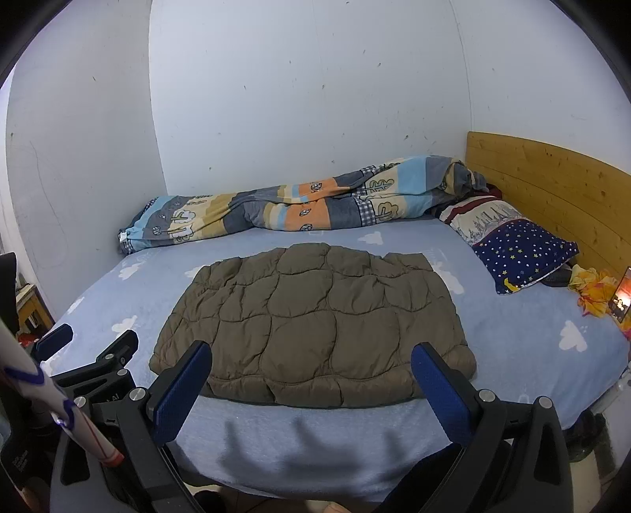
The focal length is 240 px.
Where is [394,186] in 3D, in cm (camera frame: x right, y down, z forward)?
(33.4, -34.5, 88.4)

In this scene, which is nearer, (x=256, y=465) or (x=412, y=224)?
(x=256, y=465)

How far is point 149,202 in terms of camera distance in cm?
114.8

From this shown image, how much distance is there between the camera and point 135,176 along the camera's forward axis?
1.017 meters

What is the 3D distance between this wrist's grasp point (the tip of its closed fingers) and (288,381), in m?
0.206

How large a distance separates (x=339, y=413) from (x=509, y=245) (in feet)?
2.183

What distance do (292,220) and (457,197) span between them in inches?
27.54

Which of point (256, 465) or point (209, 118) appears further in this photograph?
point (209, 118)

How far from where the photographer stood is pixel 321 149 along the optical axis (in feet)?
3.971

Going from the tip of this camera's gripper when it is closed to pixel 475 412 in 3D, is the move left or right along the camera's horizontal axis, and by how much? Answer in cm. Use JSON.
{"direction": "right", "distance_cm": 5.3}

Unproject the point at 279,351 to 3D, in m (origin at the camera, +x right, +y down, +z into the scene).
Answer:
(-0.044, 0.108, 0.317)

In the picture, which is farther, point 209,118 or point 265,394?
point 209,118

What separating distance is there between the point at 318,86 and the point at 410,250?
101.2 centimetres

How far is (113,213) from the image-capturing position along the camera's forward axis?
878 mm

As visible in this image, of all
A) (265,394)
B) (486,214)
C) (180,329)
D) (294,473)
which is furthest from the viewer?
(486,214)

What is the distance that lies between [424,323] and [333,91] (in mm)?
1256

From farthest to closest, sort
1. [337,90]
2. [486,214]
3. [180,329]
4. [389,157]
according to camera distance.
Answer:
[389,157]
[337,90]
[486,214]
[180,329]

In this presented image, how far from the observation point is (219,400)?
1.113 feet

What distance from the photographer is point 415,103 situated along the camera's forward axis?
1.015m

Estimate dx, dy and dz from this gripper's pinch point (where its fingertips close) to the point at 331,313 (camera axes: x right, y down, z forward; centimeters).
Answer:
(2.9, 2.3, 22.2)

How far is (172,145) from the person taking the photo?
118.9cm

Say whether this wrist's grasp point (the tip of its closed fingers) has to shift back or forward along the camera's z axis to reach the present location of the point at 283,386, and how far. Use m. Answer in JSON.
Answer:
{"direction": "forward", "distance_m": 0.173}

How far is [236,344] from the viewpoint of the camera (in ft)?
1.100

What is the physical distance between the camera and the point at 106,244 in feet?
2.757

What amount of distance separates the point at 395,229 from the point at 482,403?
0.862 metres

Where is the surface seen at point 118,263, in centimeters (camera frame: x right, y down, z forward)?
(-95.5, -4.7, 92.4)

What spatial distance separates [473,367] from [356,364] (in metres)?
0.178
